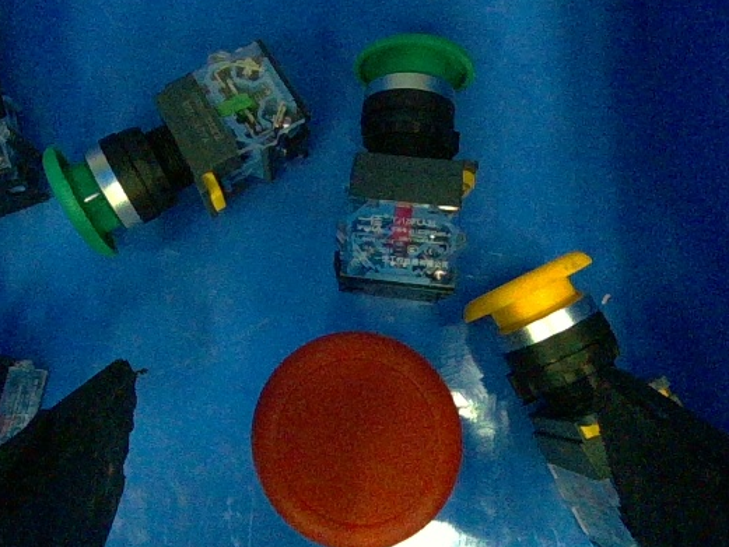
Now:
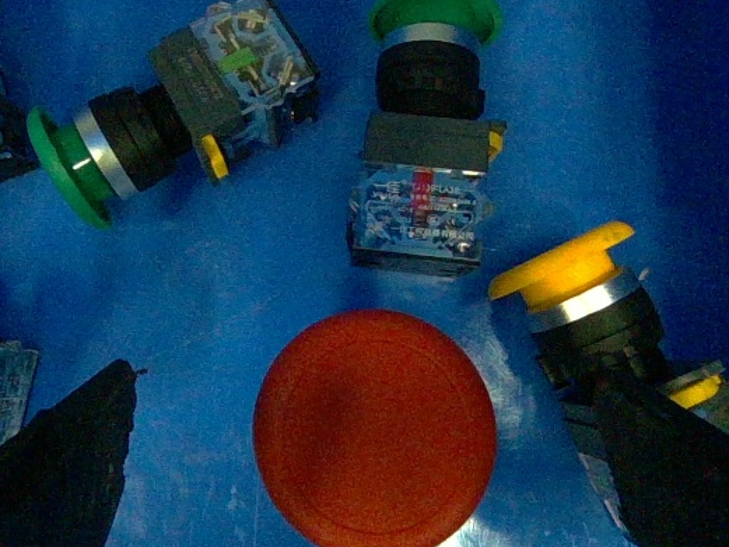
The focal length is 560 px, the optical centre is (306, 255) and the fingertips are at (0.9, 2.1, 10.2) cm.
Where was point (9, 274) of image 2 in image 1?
[21, 298]
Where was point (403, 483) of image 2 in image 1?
[384, 481]
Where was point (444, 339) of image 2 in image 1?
[422, 358]
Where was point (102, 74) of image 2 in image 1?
[109, 115]
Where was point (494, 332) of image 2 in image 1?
[470, 352]
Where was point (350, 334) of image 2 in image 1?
[336, 353]
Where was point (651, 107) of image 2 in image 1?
[611, 145]
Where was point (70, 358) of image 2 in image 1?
[77, 376]
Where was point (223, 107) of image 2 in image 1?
[222, 146]
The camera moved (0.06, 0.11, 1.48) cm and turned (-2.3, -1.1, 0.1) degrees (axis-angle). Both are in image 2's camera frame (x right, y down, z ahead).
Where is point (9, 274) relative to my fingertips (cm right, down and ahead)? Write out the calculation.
Match in image 1: (21, 298)
Lens distortion: small
Corrected for the turn = (21, 298) rotated by (2.3, 1.1, -0.1) degrees = (35, 276)
Shift in x = 35 - 9 = 26 px
Pixels from centre = 35 - 306 = -271 px
Depth = (focal length * move right - pixels from centre * move ahead) / shift = (560 * 0.06 - (-271) * 1.48) / 26 = (33.6 - (-401.08)) / 26 = 434.68 / 26 = 16.7 cm
Right of the camera = (x - centre x) * depth / focal length = (9 - 306) * 16.7 / 560 = -8.9 cm
Down from the camera = (y - centre y) * depth / focal length = (274 - 255) * 16.7 / 560 = 0.6 cm
Offset = (right, down, depth) - fingertips = (-8.9, 0.6, 16.7) - (0.9, 2.1, 10.2) = (-9.8, -1.5, 6.5) cm
Is that point where the fingertips would close? no
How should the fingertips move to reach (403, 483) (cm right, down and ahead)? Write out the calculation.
Match in image 1: (384, 481)
Lens distortion: small
Corrected for the turn = (384, 481) rotated by (2.3, 1.1, -0.1) degrees = (394, 456)
Shift in y = 456 - 483 = -27 px
Pixels from centre = 456 - 255 = 201 px
Depth = (focal length * move down - pixels from centre * move ahead) / shift = (560 * 0.11 - 201 * 1.48) / (-27) = (61.6 - 297.48) / (-27) = -235.88 / (-27) = 8.7 cm
Right of the camera = (x - centre x) * depth / focal length = (403 - 306) * 8.7 / 560 = 1.5 cm
Down from the camera = (y - centre y) * depth / focal length = (483 - 255) * 8.7 / 560 = 3.5 cm
Offset = (right, down, depth) - fingertips = (1.5, 3.5, 8.7) - (0.9, 2.1, 10.2) = (0.6, 1.4, -1.5) cm
Is that point where the fingertips would close? yes
